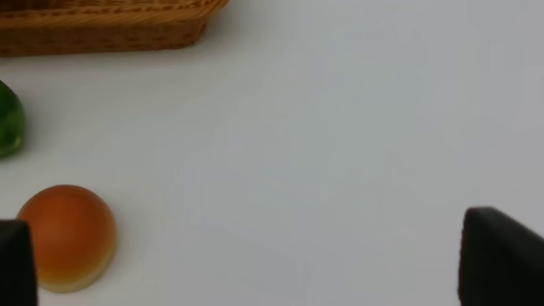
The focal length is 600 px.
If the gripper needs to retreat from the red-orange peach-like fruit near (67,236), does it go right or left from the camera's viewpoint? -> Right.
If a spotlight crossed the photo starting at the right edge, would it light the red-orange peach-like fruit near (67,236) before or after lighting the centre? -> After.
